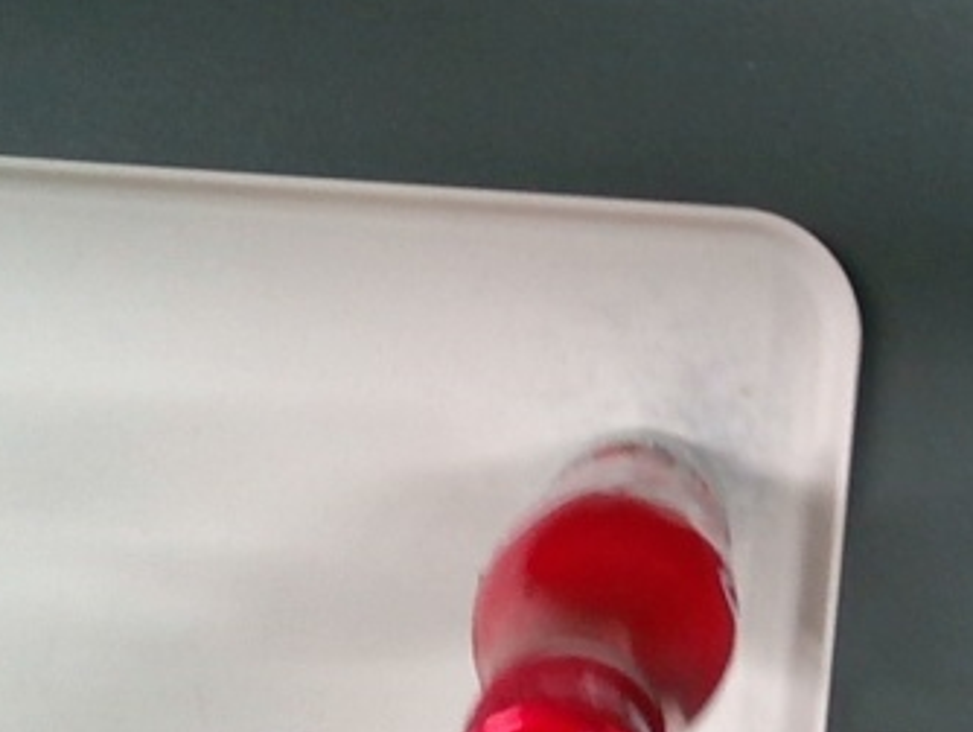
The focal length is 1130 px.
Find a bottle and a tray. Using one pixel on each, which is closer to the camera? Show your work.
Bottle: pixel (604, 619), depth ≈ 18.3 cm
Tray: pixel (112, 473), depth ≈ 32.6 cm
Compare the depths: 18.3 < 32.6
Answer: bottle
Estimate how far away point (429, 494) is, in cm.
32.5
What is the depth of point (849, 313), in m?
0.32
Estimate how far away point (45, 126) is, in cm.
31.9
